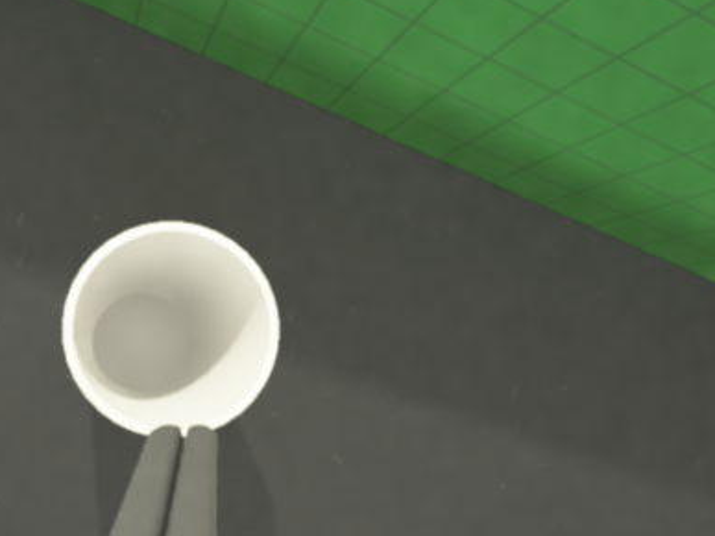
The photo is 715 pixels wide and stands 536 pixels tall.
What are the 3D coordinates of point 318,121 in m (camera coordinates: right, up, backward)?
(-0.024, 0.086, -0.428)

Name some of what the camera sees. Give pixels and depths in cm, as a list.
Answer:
- cup [170,328]: 37.1 cm

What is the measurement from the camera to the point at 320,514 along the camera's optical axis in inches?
15.48

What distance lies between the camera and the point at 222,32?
0.464 metres

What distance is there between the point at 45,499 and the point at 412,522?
204mm

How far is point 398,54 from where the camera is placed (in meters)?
0.441

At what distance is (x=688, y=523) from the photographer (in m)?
0.492

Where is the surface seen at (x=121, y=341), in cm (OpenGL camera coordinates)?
(-12.2, -3.8, -36.0)

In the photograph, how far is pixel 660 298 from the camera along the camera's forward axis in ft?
1.673

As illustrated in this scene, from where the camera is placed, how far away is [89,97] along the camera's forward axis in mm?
376

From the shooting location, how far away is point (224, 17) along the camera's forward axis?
448 millimetres

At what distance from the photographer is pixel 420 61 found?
17.42 inches
